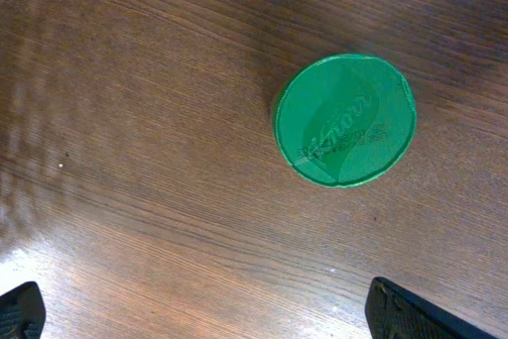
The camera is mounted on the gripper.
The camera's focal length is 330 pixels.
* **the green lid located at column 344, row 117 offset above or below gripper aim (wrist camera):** 3.1 centimeters up.
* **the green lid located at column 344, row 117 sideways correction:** 6.7 centimeters to the right.
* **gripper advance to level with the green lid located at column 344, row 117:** 8.5 centimeters.
